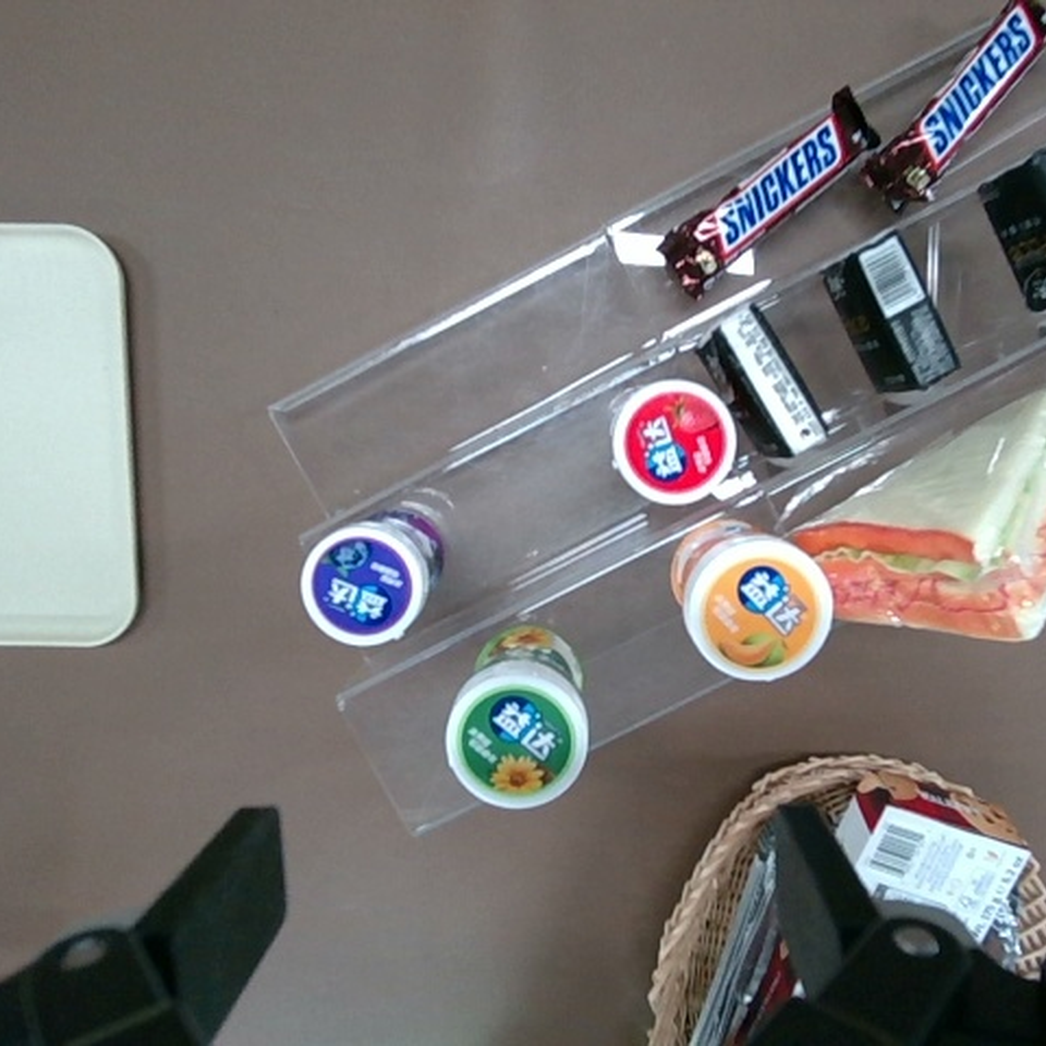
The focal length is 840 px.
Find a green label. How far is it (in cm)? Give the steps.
Position in the image: (519, 742)
Edge pixels: (478, 705), (554, 780)
Size in the image = √((554 - 478)² + (780 - 705)²) = 107 px
Physical size ≈ 4.2 cm
Distance from the camera = focal length · physical size / size in the image = 840 · 4.2 / 107 = 33.0 cm
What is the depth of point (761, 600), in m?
0.32
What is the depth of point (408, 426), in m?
0.54
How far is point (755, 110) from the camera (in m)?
0.51
